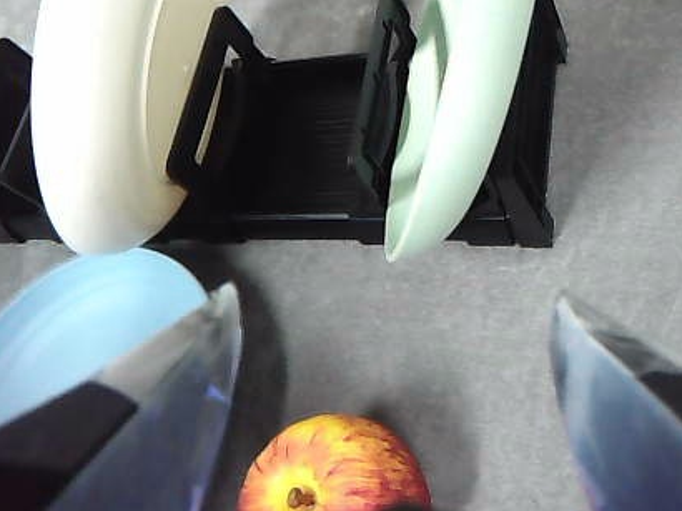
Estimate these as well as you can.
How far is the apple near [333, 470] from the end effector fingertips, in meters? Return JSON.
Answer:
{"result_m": 0.171}
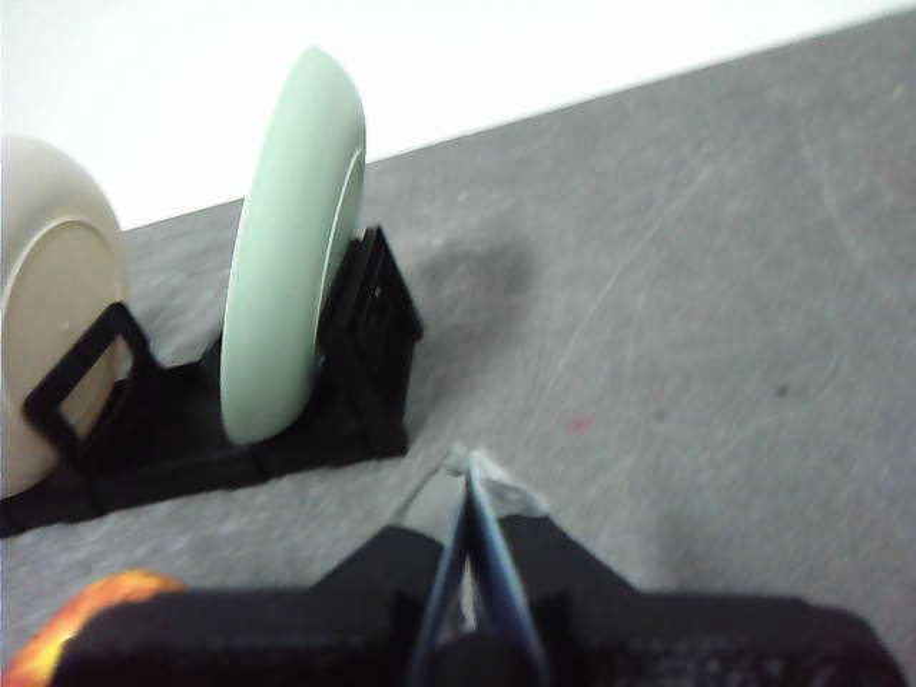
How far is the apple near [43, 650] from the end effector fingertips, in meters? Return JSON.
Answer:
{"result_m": 0.171}
